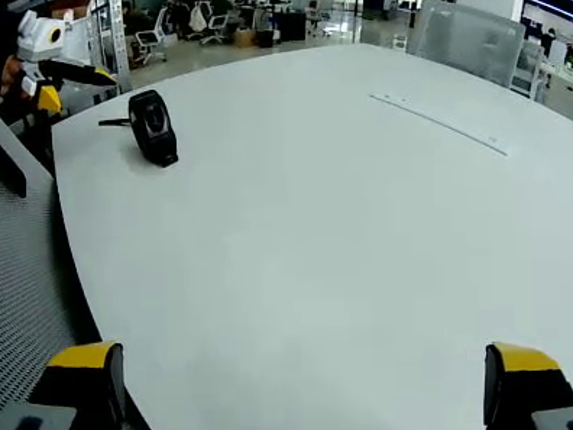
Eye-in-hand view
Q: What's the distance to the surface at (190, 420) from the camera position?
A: About 16.2 cm
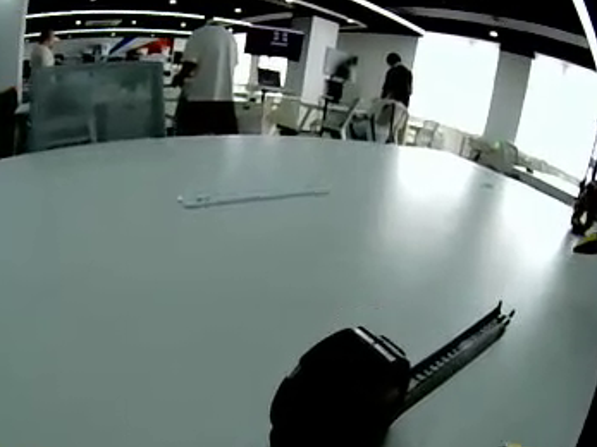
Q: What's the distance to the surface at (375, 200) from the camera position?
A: About 71.0 cm
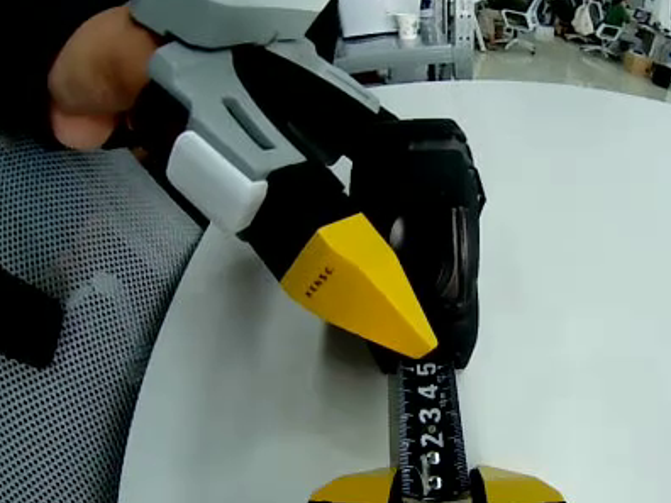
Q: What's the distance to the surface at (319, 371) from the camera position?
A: About 15.7 cm
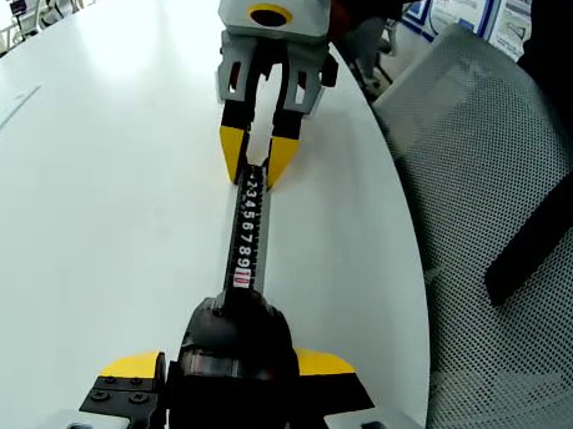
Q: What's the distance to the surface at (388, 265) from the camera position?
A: About 21.2 cm
